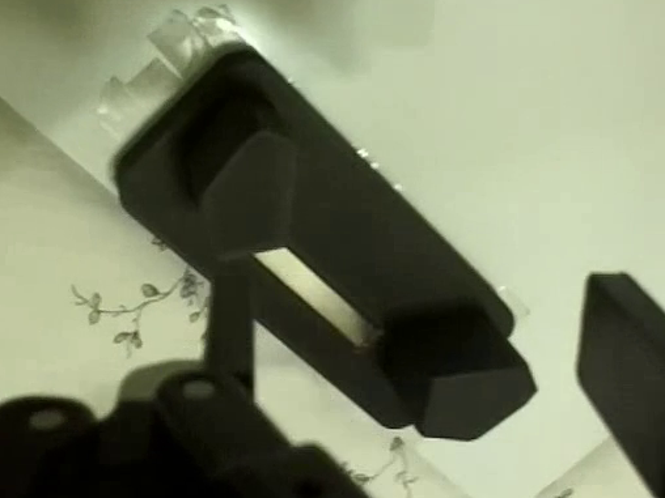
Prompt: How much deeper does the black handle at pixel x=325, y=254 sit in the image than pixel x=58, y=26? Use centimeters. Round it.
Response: 4 centimeters

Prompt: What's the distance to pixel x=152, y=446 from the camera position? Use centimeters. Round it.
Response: 12 centimeters

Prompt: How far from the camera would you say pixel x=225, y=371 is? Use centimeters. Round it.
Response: 13 centimeters

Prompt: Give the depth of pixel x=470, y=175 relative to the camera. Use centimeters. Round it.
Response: 33 centimeters

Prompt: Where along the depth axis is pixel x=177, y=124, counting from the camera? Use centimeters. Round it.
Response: 28 centimeters

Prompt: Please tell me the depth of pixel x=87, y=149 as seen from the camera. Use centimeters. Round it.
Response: 29 centimeters

